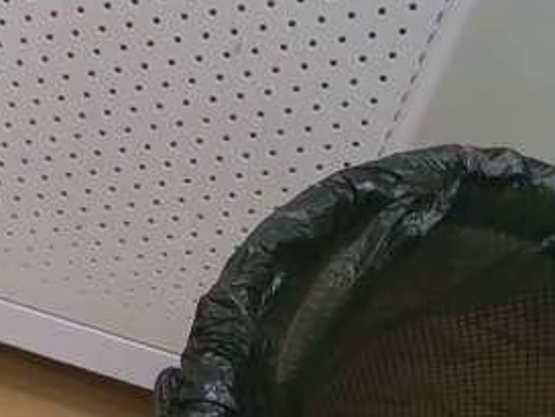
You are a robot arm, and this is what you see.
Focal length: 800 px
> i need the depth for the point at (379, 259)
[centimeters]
23.3cm
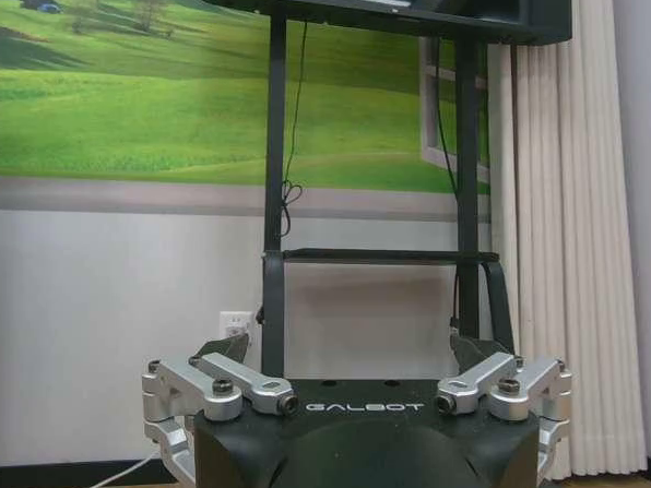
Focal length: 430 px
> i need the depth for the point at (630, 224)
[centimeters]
117.7cm
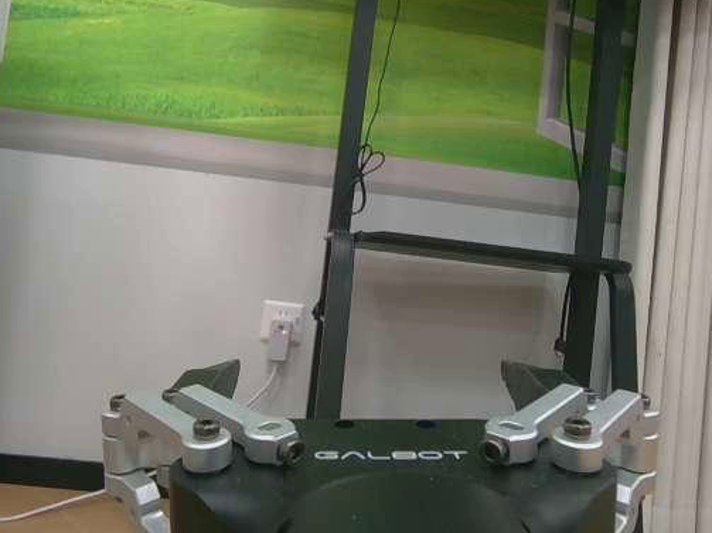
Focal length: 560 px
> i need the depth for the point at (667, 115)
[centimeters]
114.2cm
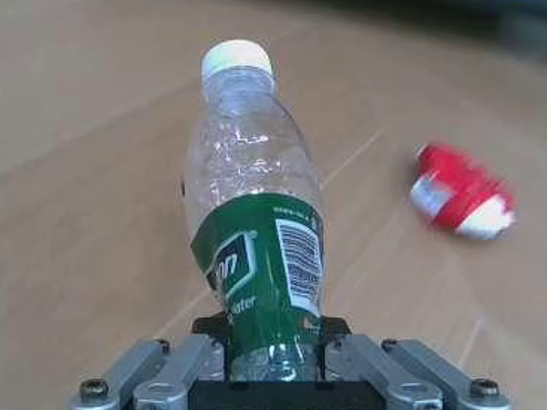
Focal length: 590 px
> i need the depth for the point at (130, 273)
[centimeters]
32.4cm
